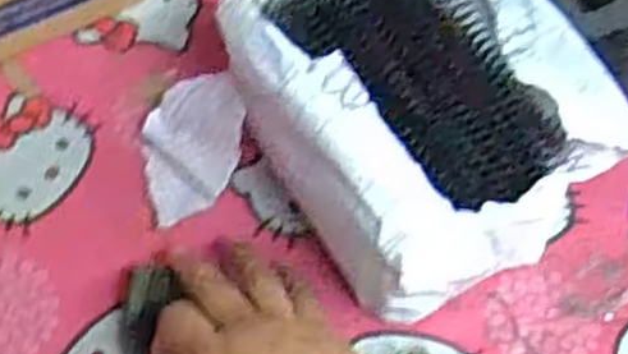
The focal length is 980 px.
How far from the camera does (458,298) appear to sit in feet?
1.857

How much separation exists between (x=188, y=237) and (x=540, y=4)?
24.5cm

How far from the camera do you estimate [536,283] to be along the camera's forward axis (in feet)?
1.863

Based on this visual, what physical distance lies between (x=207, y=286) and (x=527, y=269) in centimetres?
18.9

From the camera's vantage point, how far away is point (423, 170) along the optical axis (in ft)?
1.608

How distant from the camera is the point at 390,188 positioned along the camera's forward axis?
48.1cm

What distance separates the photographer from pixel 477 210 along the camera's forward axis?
18.90 inches

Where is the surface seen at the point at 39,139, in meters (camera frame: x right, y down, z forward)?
(-0.168, -0.023, 0.621)

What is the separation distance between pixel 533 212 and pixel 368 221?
93mm

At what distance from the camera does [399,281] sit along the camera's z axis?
0.479 meters

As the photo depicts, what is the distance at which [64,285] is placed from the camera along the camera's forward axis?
57.5 centimetres

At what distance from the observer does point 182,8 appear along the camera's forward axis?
0.667m

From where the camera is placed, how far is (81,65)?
0.647 m

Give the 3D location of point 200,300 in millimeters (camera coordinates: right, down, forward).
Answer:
(-57, 63, 507)

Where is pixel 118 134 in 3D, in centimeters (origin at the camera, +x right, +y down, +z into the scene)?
(-12.0, -2.6, 62.2)

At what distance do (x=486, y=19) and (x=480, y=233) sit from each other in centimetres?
14.9
